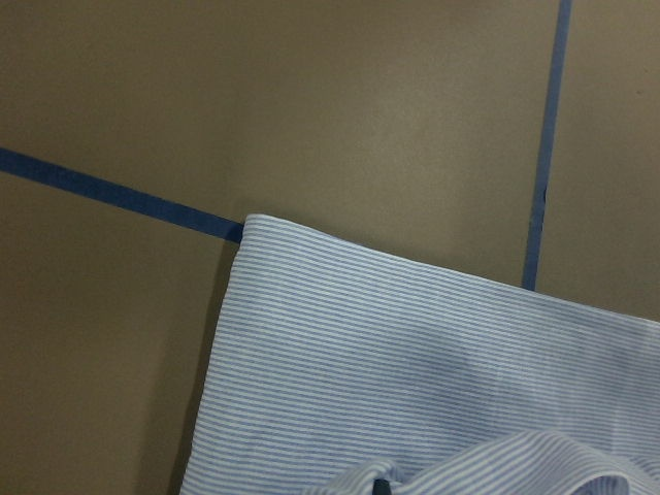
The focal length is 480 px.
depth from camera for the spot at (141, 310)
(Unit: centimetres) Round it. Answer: 22 cm
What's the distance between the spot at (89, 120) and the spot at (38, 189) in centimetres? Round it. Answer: 4 cm
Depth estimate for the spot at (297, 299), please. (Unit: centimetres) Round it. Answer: 23 cm
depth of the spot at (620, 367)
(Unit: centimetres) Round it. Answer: 29 cm
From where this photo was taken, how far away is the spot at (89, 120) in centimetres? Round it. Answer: 22 cm
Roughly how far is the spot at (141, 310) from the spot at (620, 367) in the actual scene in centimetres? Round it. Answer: 27 cm
